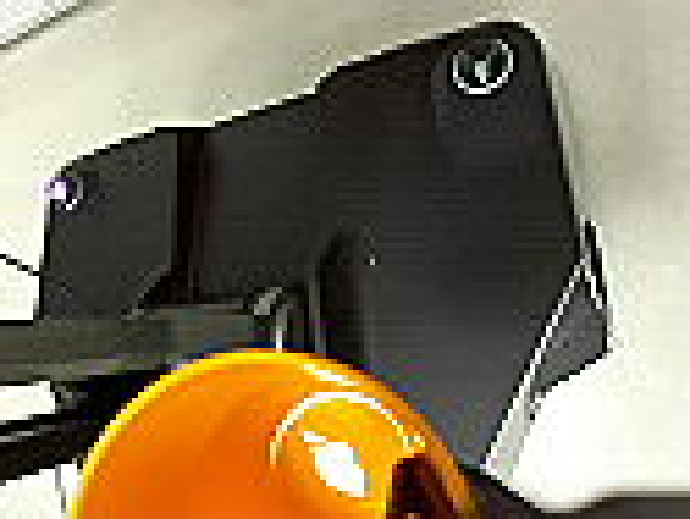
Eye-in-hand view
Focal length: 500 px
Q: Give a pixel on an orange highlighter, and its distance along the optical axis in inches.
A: not found
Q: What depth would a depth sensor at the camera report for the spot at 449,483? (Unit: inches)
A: 5 in
